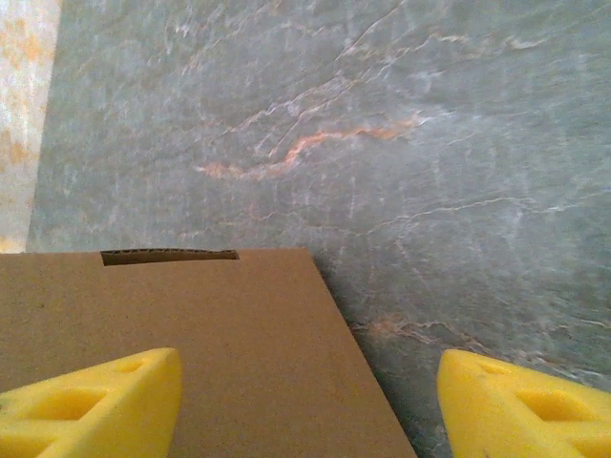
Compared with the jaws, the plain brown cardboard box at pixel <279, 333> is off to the left.
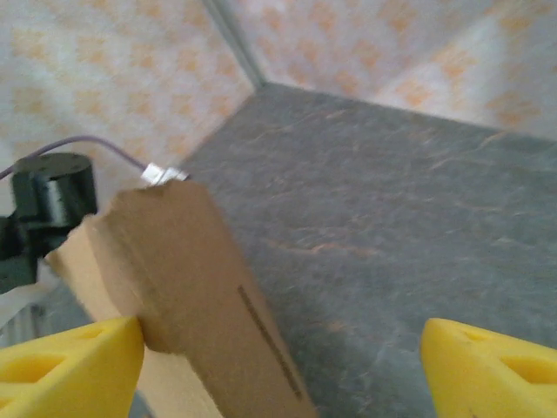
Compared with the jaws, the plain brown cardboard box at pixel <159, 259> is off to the left.
